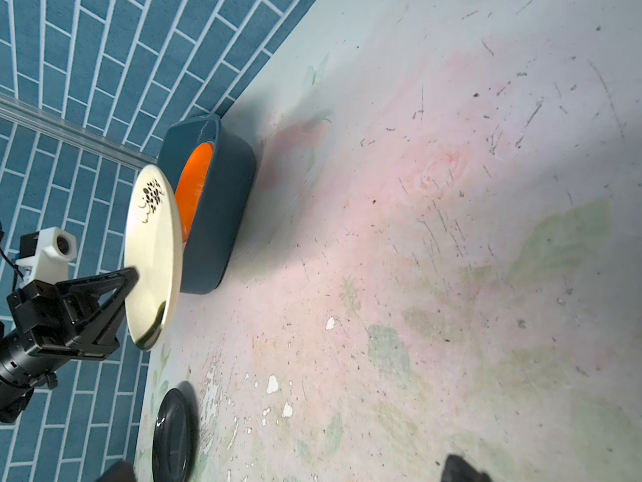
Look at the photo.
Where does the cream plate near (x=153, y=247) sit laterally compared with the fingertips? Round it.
Left 12 centimetres
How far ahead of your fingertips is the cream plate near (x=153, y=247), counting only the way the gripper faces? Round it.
Approx. 23 centimetres
